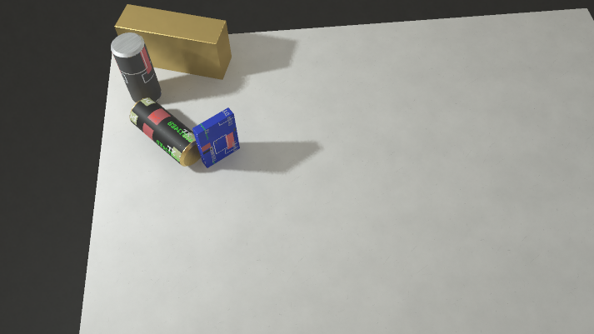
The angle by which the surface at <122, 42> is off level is 0 deg.
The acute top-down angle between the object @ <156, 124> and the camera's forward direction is 48 deg.
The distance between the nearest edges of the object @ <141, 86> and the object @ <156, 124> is 1.2 cm.
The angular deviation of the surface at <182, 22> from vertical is 90 deg.
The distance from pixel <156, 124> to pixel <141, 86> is 8.1 cm.
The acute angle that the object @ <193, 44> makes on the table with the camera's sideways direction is 13 deg.
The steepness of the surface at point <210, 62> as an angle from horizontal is 90 deg.
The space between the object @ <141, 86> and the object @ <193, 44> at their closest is 3.7 cm.
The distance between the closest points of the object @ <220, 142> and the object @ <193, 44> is 13.8 cm.
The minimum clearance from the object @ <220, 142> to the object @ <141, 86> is 15.2 cm.
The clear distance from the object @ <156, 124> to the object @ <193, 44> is 9.1 cm.
